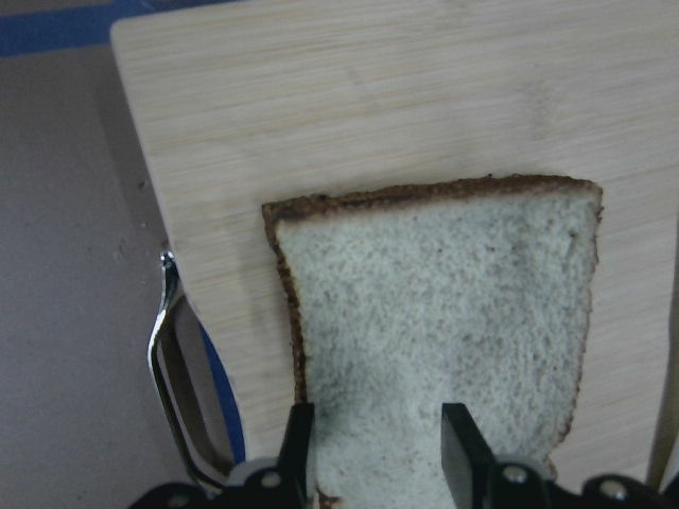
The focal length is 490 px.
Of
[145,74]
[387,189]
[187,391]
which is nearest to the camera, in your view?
[145,74]

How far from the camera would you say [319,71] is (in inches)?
5.55

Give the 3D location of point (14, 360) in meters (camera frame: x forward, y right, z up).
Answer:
(0.157, -0.104, -0.034)

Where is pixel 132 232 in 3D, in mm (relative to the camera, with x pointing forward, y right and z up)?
(154, -65, 7)

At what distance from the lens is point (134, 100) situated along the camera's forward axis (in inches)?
5.21

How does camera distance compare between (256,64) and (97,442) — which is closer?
(256,64)

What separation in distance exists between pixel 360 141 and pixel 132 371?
107mm

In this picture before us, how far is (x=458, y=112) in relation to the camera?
0.154 m

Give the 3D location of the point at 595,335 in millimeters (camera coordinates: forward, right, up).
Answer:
(193, 99, -32)

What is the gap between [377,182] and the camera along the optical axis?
15.4cm

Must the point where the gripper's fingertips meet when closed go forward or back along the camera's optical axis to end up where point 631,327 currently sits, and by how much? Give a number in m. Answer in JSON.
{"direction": "forward", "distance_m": 0.036}

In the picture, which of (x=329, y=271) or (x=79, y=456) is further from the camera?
(x=79, y=456)

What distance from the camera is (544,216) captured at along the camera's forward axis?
158mm

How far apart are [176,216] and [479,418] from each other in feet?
0.396

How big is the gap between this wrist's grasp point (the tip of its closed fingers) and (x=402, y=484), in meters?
0.027

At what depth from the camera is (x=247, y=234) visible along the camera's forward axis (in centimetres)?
14.9

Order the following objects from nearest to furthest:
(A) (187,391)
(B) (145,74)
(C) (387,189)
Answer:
1. (B) (145,74)
2. (C) (387,189)
3. (A) (187,391)

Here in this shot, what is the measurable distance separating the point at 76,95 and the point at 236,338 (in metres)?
0.085

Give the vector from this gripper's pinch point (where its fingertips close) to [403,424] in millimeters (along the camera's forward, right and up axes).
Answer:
(5, 9, 1)

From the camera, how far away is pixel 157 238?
6.14 inches

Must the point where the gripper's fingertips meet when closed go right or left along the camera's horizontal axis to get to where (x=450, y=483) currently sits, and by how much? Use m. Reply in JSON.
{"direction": "right", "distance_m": 0.020}

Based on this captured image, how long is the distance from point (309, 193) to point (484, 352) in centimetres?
7.9

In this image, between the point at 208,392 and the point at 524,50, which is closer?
the point at 524,50

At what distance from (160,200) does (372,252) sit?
0.206ft

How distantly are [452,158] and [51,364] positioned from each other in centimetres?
14.5

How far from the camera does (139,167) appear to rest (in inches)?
5.87

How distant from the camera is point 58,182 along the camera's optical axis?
14.5cm
